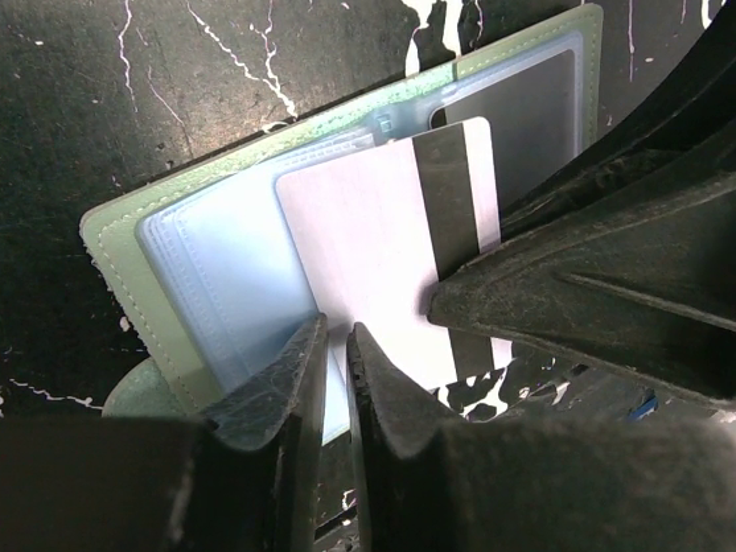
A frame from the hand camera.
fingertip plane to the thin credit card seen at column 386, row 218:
1.4 cm
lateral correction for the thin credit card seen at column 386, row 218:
Right
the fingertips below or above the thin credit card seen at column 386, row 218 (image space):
Below
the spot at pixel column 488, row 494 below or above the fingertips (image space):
Below
